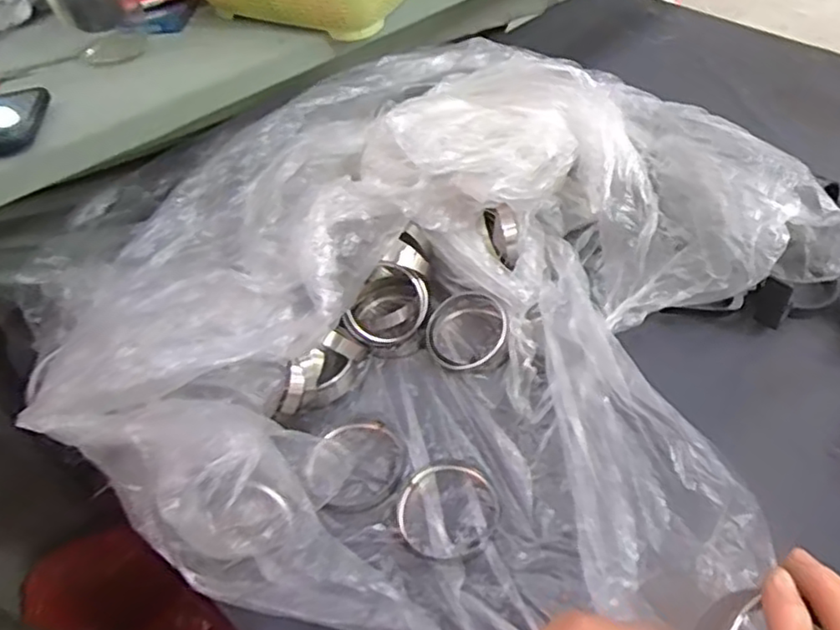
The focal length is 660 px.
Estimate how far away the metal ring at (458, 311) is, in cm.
57.3
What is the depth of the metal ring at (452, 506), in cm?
47.0
